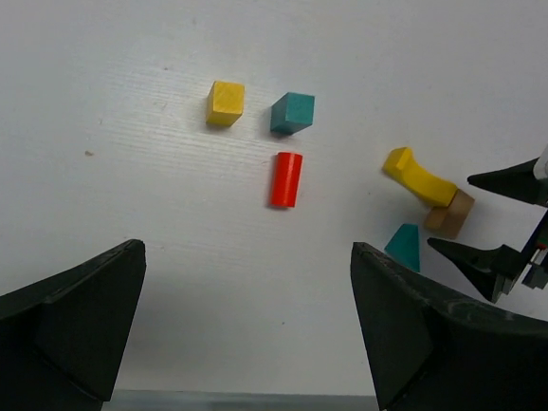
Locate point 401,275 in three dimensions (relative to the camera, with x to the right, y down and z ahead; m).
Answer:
(0.036, 0.020, 0.105)

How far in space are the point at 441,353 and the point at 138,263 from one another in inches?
4.35

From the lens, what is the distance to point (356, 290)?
0.457ft

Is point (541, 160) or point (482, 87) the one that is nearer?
point (541, 160)

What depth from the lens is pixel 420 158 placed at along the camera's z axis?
1.345 ft

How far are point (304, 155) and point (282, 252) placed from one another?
0.323 feet

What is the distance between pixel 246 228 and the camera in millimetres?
358

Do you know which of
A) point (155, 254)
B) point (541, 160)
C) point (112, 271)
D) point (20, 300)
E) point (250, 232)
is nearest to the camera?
point (20, 300)

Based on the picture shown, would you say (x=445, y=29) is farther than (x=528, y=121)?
No

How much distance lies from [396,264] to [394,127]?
0.31 metres

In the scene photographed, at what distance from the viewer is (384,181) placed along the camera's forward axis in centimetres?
39.9

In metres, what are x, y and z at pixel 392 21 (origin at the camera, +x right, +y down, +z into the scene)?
(0.125, -0.193, 0.395)

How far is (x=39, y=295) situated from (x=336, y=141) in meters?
0.33

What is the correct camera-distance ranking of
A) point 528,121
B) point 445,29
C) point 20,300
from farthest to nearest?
point 528,121 → point 445,29 → point 20,300

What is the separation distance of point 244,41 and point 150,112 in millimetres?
112

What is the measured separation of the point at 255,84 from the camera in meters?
0.36

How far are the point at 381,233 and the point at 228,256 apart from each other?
166mm

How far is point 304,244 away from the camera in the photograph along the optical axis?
0.38m

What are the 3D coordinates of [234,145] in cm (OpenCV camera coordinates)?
(-3.7, -5.6, 35.2)

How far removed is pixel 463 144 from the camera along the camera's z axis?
16.74 inches

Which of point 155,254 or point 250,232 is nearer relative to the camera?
point 155,254

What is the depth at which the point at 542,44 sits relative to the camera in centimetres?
45.1

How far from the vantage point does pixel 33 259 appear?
1.006 ft
